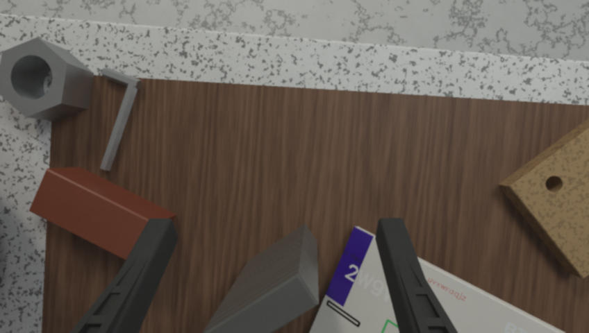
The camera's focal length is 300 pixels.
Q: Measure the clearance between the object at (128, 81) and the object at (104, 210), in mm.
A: 6
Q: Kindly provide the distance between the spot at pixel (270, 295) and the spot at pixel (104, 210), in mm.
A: 112
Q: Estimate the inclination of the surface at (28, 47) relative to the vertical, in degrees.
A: 90
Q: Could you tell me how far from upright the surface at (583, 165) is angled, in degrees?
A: 90
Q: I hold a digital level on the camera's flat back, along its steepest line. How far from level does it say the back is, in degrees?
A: 4
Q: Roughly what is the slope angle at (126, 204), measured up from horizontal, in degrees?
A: 89
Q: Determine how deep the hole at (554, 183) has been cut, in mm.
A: 8
